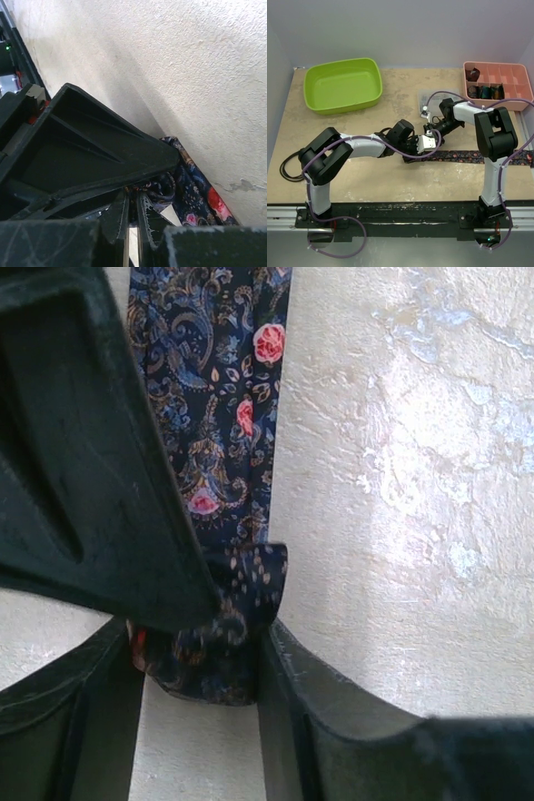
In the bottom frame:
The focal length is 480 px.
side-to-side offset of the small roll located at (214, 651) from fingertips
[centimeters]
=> Around 0.5 cm to the right.
